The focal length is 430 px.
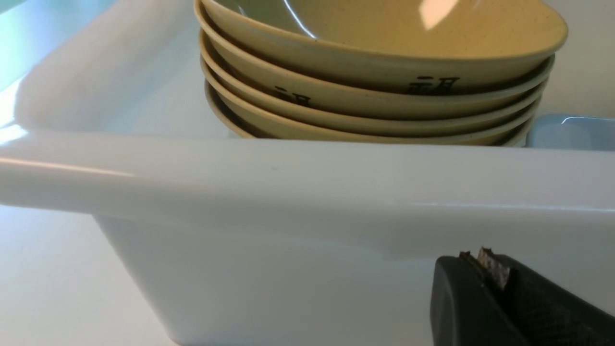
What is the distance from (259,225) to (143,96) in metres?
0.136

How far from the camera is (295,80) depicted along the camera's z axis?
0.218 meters

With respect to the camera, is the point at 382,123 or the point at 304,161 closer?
the point at 304,161

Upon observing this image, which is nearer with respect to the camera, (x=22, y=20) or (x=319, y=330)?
(x=319, y=330)

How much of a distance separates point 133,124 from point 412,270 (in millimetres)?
157

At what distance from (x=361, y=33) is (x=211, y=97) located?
0.150m

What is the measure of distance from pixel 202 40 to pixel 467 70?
15.2 centimetres

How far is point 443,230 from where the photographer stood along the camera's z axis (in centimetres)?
12.5

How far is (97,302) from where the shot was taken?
25.6 centimetres

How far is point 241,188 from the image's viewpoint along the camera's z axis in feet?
0.428

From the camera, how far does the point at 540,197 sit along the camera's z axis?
125 mm

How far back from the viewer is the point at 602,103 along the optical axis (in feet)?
1.343

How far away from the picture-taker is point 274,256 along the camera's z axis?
16.5 cm

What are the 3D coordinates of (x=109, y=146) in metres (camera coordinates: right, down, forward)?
(-0.066, -0.010, 0.143)

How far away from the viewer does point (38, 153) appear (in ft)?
0.461

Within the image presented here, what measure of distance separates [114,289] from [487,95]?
0.237m

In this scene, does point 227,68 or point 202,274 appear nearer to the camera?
point 202,274

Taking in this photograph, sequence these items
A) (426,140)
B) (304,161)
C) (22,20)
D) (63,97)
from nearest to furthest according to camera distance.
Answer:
(304,161) → (63,97) → (426,140) → (22,20)

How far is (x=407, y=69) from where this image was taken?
20.7 centimetres

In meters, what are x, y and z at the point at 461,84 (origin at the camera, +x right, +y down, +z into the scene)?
(0.075, -0.046, 0.215)

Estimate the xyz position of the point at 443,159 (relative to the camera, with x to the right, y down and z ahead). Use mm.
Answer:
(43, -6, 140)

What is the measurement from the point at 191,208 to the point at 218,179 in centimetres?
1.3

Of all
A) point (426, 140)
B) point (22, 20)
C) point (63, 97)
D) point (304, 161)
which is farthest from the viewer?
point (22, 20)
